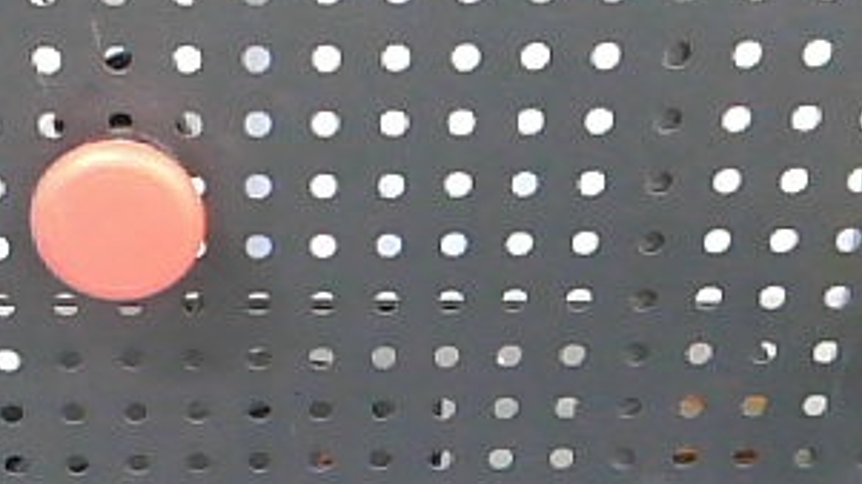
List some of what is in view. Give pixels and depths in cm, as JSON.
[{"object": "black perforated pegboard panel", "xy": [93, 279], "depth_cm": 31.7}]
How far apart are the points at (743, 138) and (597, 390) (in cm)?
7.3
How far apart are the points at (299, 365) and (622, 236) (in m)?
0.085
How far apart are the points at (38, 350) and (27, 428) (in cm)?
2.3
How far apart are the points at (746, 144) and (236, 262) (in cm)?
12.3
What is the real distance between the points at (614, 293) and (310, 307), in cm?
7.4
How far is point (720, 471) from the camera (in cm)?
37.2
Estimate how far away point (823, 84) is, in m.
0.324
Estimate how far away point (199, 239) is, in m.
0.314
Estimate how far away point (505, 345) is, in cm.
35.0
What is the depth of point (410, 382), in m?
0.357
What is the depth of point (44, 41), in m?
0.316
